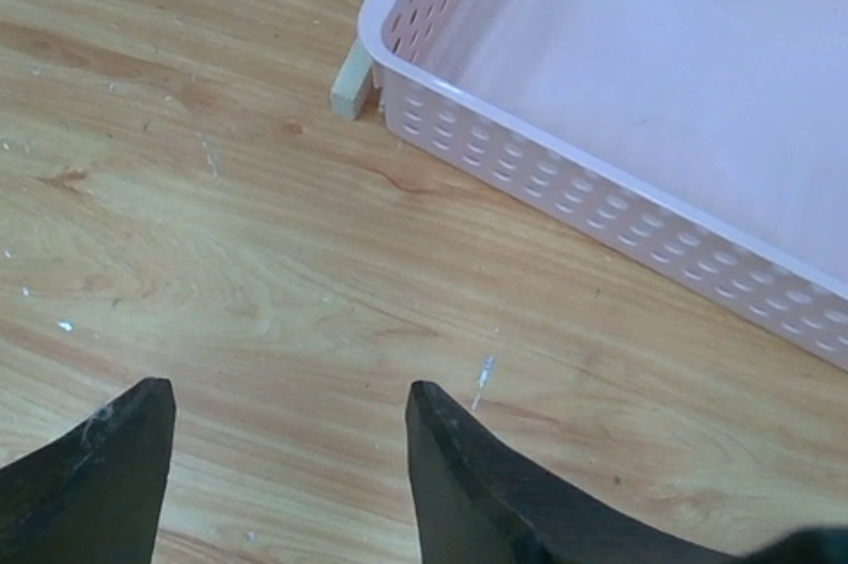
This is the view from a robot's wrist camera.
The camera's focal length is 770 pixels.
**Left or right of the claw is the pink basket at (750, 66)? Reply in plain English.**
Measured against the claw, the pink basket at (750, 66) lies right.

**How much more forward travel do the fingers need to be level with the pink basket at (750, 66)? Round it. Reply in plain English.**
The approach depth from the fingertips to the pink basket at (750, 66) is about 9 inches.

